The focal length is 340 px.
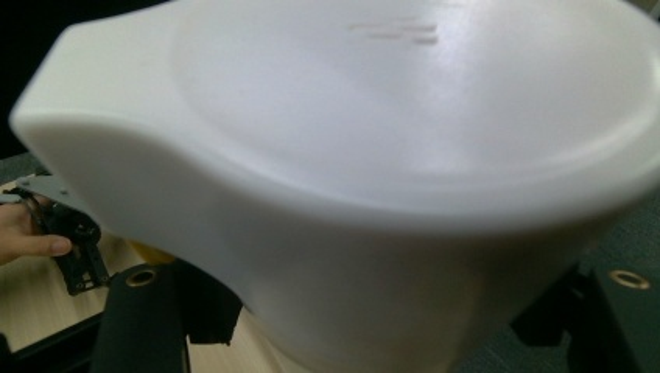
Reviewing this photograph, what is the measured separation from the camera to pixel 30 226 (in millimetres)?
357

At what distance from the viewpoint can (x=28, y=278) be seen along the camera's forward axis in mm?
384

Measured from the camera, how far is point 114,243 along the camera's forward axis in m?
0.41

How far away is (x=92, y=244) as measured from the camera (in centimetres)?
37.0

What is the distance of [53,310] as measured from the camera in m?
0.36

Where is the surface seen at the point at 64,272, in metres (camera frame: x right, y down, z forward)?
(-0.282, 0.091, 0.357)

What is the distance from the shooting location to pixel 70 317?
35.1 cm

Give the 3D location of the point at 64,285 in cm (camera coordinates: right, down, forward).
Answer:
(-29.6, 11.0, 37.5)

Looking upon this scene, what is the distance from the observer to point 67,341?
0.34m

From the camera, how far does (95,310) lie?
360 millimetres

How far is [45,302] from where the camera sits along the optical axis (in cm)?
36.4

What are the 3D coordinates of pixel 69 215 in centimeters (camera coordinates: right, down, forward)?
(-28.3, 3.0, 36.6)
